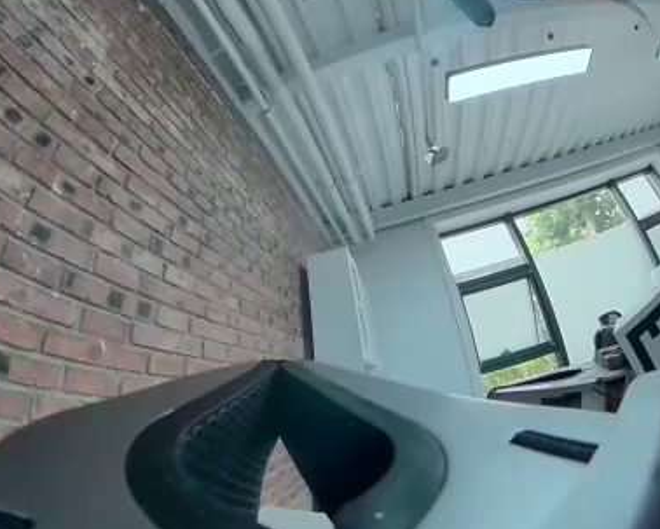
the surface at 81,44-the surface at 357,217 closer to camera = surface at 81,44
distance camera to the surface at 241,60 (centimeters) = 101.1
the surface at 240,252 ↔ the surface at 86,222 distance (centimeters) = 63.1
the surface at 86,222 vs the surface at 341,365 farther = surface at 341,365
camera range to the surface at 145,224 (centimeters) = 56.3
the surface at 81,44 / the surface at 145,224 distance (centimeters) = 53.3
